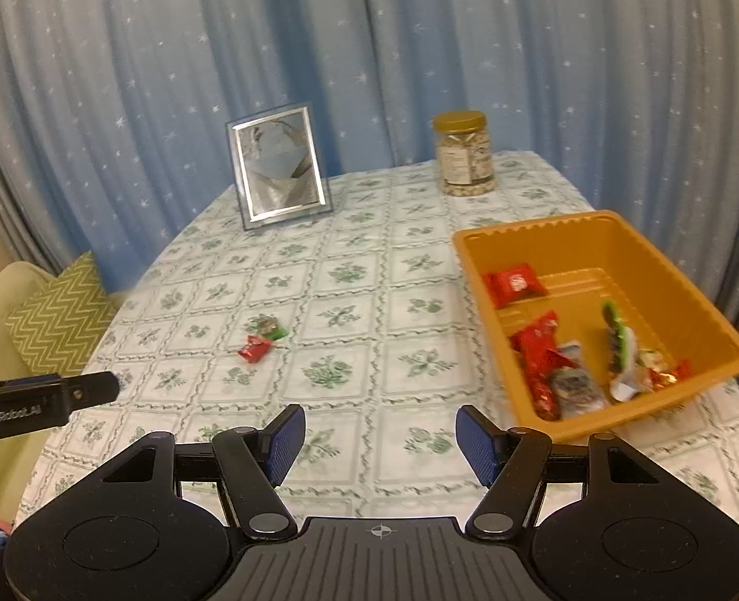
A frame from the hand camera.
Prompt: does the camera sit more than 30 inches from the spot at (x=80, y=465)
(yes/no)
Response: No.

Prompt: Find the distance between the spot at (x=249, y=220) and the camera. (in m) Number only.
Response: 0.687

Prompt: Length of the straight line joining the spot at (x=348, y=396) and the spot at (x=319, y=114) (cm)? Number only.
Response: 73.5

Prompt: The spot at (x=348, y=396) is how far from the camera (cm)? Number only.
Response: 34.8

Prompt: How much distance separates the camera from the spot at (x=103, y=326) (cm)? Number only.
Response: 92.0

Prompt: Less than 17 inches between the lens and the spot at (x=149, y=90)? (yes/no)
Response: No.

